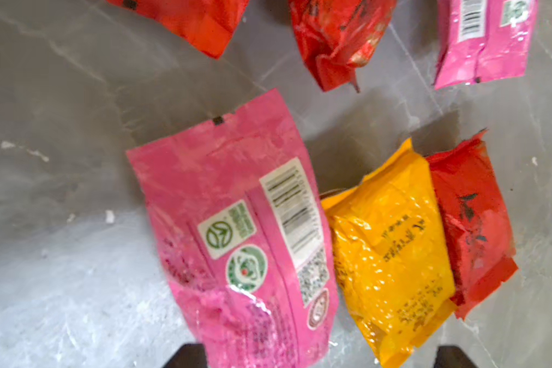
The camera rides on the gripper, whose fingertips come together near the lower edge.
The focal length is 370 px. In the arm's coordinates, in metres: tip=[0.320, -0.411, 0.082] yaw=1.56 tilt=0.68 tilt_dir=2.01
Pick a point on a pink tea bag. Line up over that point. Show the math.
Pink tea bag: pixel (240, 226)
Where the gripper would land: (255, 306)
Offset right in the picture: about -0.003 m
Offset up in the picture: about 0.026 m
Picture right, in the arm's axes = (cos(yaw), sin(yaw)) = (cos(1.56), sin(1.56)) = (0.011, 1.000)
Picture up, in the arm's axes = (-sin(yaw), cos(yaw)) = (-1.000, 0.011)
Move = offset right * picture right + offset up * picture up = -0.003 * (0.011, 1.000) + 0.026 * (-1.000, 0.011) = (-0.026, -0.003) m
New position = tip + move = (0.320, -0.411) + (-0.026, -0.003) = (0.294, -0.414) m
Distance to move = sqrt((-0.026)^2 + (-0.003)^2) = 0.026 m
Lined up already (within 0.02 m)? 0.026 >= 0.02, so no
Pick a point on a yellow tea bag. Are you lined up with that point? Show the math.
Yellow tea bag: pixel (385, 219)
Where the gripper would land: (255, 306)
Offset right in the picture: about 0.065 m
Offset up in the picture: about 0.014 m
Picture right, in the arm's axes = (cos(yaw), sin(yaw)) = (cos(1.56), sin(1.56)) = (0.011, 1.000)
Picture up, in the arm's axes = (-sin(yaw), cos(yaw)) = (-1.000, 0.011)
Move = offset right * picture right + offset up * picture up = 0.065 * (0.011, 1.000) + 0.014 * (-1.000, 0.011) = (-0.013, 0.065) m
New position = tip + move = (0.320, -0.411) + (-0.013, 0.065) = (0.307, -0.346) m
Distance to move = sqrt((-0.013)^2 + 0.065^2) = 0.066 m
Lined up (within 0.02 m)? 0.066 >= 0.02, so no
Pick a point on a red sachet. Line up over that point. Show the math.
Red sachet: pixel (480, 240)
Where the gripper would land: (255, 306)
Offset right in the picture: about 0.140 m
Offset up in the picture: about -0.013 m, ignoring height (the point only appears above the landing spot because of the viewpoint)
Picture right, in the arm's axes = (cos(yaw), sin(yaw)) = (cos(1.56), sin(1.56)) = (0.011, 1.000)
Picture up, in the arm's axes = (-sin(yaw), cos(yaw)) = (-1.000, 0.011)
Move = offset right * picture right + offset up * picture up = 0.140 * (0.011, 1.000) + (-0.013) * (-1.000, 0.011) = (0.015, 0.140) m
New position = tip + move = (0.320, -0.411) + (0.015, 0.140) = (0.335, -0.271) m
Distance to move = sqrt(0.015^2 + 0.140^2) = 0.141 m
Lined up already (within 0.02 m)? 0.141 >= 0.02, so no
